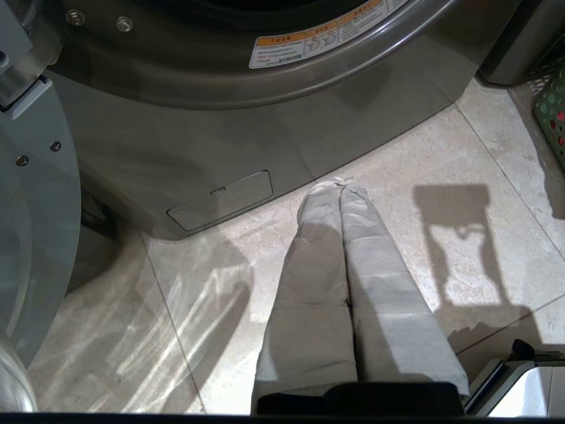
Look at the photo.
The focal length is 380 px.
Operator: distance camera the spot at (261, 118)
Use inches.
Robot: 18.7 in
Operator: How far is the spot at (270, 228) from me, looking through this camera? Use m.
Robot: 0.730 m
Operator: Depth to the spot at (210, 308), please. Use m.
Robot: 0.688 m
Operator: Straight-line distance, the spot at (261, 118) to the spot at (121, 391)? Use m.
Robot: 0.514 m
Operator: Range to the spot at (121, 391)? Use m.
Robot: 0.653 m
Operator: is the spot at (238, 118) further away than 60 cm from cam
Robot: No
